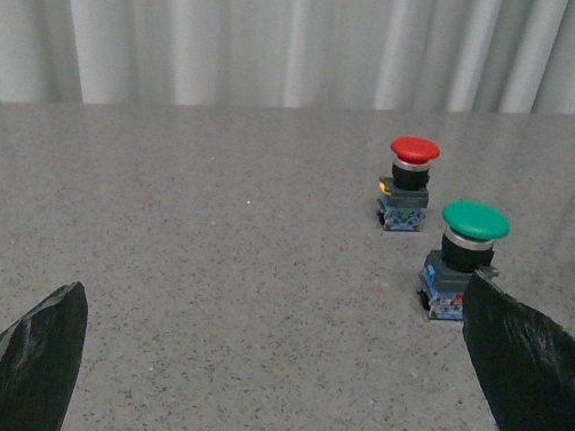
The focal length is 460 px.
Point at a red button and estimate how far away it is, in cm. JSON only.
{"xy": [412, 150], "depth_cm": 36.2}
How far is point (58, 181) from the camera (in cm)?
46.9
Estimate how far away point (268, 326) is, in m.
0.297
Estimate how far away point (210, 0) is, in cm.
63.0
